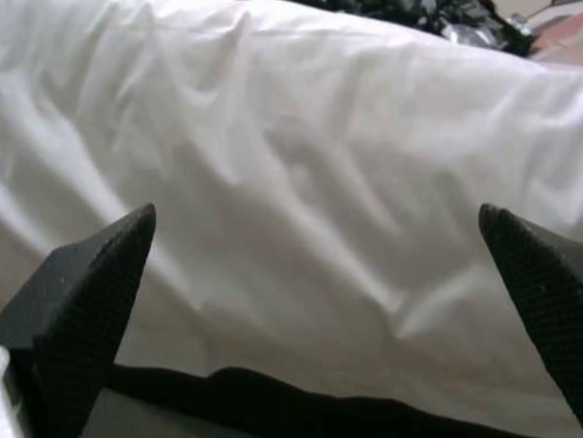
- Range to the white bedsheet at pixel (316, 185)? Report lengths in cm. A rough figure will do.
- 31 cm.
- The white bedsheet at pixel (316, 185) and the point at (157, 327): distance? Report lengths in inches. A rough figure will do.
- 8 in.
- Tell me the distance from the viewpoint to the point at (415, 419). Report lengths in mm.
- 386 mm.
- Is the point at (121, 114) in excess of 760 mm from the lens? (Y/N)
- N.
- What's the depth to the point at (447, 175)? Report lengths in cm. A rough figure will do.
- 30 cm.
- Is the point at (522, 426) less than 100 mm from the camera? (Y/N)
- N.
